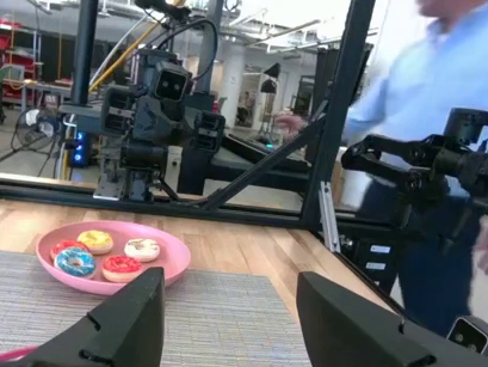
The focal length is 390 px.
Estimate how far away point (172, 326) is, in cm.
43.3
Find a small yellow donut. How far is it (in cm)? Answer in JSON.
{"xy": [98, 240], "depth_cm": 54.7}
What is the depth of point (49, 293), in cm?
45.4
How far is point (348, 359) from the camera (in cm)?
7.5
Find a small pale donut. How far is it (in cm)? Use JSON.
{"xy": [143, 249], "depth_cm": 54.2}
